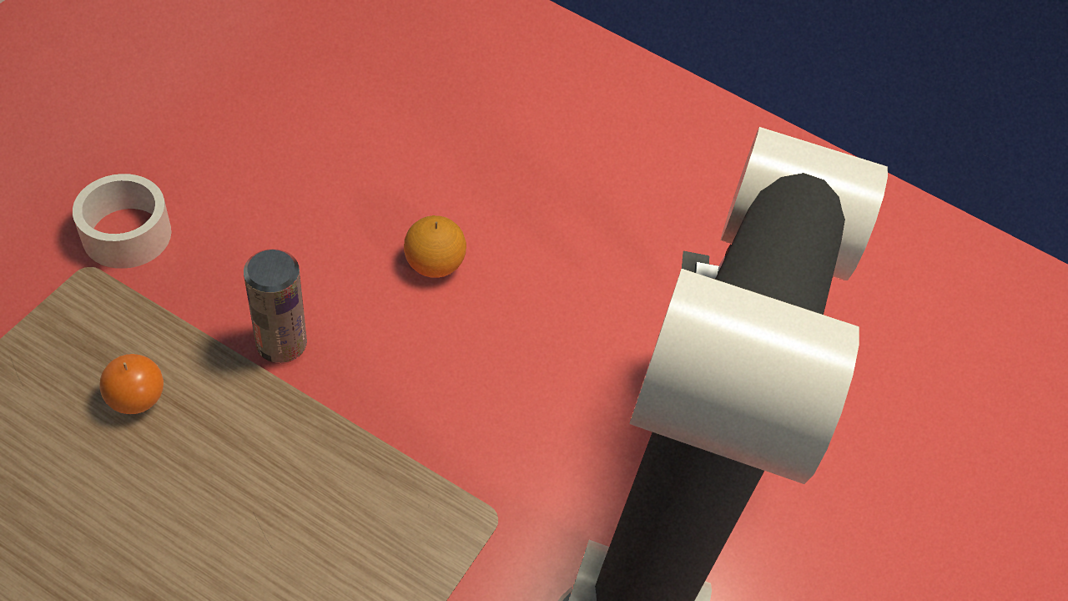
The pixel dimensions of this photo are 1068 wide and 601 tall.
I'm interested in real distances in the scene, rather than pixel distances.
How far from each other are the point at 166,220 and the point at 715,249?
628 millimetres

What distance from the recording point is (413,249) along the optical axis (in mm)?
1231

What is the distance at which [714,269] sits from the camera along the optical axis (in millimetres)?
1092

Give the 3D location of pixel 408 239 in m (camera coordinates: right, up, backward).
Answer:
(-0.138, 0.066, -1.238)

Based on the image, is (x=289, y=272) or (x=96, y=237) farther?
(x=96, y=237)

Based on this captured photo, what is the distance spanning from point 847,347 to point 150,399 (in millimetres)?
724

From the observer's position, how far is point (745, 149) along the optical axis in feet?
4.731

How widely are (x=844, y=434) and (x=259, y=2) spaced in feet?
3.066

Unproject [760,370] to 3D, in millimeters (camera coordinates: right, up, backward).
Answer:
(129, -40, -642)

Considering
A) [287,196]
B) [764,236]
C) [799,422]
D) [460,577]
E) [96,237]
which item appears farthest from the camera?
[287,196]

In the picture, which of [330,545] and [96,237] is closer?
[330,545]

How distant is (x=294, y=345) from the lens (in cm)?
116.7

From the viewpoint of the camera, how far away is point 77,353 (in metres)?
1.166

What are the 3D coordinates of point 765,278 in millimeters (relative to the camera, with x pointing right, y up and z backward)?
(149, 14, -726)

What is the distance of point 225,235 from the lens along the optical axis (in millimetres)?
1277

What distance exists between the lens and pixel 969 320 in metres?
1.316

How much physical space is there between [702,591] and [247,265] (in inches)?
20.60

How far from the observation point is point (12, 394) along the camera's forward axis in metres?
1.131

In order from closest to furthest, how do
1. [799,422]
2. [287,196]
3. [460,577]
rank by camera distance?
1. [799,422]
2. [460,577]
3. [287,196]

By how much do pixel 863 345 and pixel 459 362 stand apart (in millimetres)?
459

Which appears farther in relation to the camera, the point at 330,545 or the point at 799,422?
the point at 330,545

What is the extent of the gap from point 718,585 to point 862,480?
204 mm

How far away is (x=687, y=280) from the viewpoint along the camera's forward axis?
2.204ft
